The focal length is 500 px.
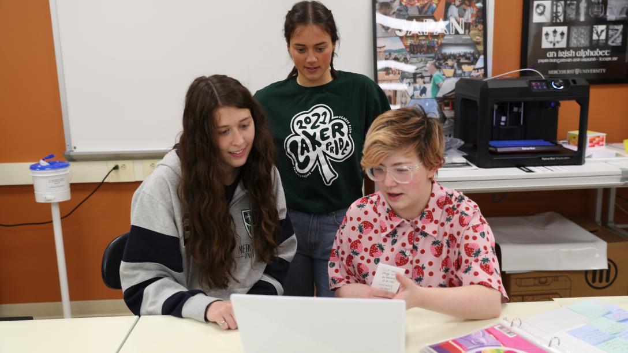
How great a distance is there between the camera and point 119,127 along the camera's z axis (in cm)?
256

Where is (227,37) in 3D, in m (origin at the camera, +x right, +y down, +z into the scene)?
(-0.44, -0.70, 2.51)

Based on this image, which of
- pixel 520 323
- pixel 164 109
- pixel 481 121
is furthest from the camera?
pixel 164 109

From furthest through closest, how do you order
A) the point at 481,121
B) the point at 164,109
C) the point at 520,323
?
the point at 164,109, the point at 481,121, the point at 520,323

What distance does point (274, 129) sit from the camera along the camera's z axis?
5.84ft

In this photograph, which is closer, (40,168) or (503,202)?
(40,168)

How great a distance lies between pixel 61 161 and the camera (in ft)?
7.76

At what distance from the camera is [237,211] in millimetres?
1438

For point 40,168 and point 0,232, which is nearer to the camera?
point 40,168

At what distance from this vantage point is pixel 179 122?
2592 mm

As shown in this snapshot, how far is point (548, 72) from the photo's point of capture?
262 cm

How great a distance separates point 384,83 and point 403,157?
1430 millimetres

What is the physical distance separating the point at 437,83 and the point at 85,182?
1.92 meters

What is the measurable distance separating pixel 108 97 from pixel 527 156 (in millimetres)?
2040

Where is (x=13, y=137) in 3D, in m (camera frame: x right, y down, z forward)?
(-1.57, -0.20, 2.61)

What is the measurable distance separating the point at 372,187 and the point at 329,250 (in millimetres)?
419

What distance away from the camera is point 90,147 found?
258 cm

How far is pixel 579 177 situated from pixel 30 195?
2709mm

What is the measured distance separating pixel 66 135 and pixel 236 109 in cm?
163

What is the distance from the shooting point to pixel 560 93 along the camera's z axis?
2.14m

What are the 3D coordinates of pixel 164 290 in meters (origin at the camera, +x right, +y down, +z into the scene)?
(-0.38, 0.30, 1.28)

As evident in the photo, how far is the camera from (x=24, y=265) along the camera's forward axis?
108 inches

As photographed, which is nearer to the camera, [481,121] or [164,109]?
[481,121]
